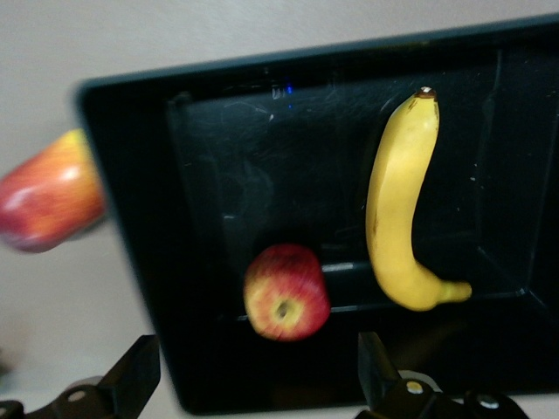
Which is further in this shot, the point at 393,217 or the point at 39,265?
the point at 39,265

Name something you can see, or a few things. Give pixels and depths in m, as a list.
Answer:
- small red apple [286,291]: 0.251 m

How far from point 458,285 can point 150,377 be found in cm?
26.9

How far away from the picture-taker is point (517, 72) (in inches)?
9.64

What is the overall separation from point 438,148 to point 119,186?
0.767 feet

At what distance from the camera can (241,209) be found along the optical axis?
0.959 ft

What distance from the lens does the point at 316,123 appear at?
263mm

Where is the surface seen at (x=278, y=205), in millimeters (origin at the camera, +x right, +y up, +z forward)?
(-3, 7, 291)

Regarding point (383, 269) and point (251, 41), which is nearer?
point (251, 41)

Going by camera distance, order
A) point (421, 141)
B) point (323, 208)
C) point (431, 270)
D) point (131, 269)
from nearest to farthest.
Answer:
point (131, 269)
point (421, 141)
point (323, 208)
point (431, 270)

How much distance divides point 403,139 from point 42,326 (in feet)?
1.294

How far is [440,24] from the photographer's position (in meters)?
0.235

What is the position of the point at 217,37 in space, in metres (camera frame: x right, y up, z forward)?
(-0.047, 0.126, 0.242)

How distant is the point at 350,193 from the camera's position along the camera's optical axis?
285mm

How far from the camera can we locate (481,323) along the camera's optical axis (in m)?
0.293

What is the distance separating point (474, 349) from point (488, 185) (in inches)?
5.29

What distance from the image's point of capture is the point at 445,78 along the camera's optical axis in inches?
9.76

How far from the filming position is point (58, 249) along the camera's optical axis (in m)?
0.315
